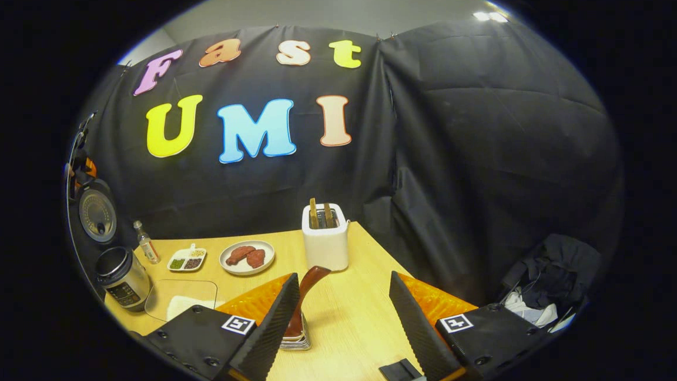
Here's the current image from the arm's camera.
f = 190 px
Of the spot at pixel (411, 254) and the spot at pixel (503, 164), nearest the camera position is the spot at pixel (503, 164).
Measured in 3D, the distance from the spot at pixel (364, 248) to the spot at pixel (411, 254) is 0.470 meters.
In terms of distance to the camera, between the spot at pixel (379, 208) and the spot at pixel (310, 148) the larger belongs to the spot at pixel (379, 208).
